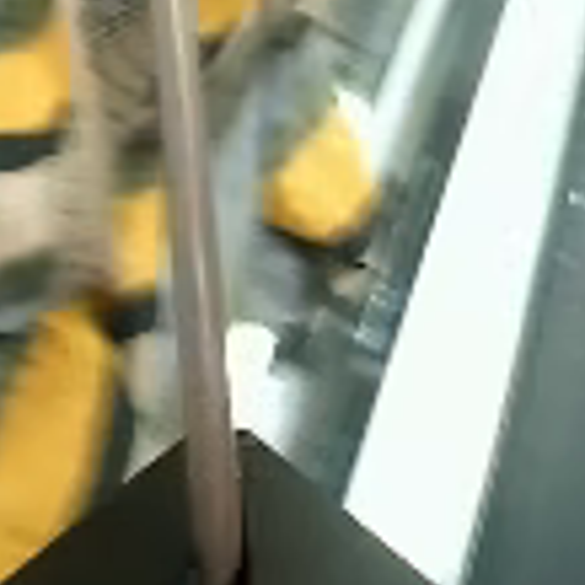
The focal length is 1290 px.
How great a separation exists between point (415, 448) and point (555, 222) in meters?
0.145

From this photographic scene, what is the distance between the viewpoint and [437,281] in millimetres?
511

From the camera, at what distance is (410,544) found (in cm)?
43.5

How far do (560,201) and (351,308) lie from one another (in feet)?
0.432

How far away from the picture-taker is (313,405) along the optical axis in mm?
449

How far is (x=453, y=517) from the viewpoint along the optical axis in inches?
17.70

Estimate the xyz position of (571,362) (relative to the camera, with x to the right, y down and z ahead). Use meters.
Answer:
(0.108, 0.027, 0.512)

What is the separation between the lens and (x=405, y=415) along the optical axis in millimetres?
467

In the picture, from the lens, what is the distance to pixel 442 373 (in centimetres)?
48.5

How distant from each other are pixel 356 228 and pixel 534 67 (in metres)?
0.170

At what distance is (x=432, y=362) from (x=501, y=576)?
0.084m

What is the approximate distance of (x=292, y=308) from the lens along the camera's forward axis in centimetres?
47.3

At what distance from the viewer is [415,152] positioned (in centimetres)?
55.2

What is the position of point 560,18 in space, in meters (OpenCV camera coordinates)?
(0.133, -0.136, 0.648)

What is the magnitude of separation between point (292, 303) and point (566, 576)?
0.134 metres

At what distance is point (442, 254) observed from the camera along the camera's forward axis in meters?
0.521

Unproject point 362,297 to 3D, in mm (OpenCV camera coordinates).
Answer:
(26, 2, 491)

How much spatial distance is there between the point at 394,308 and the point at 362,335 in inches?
0.86
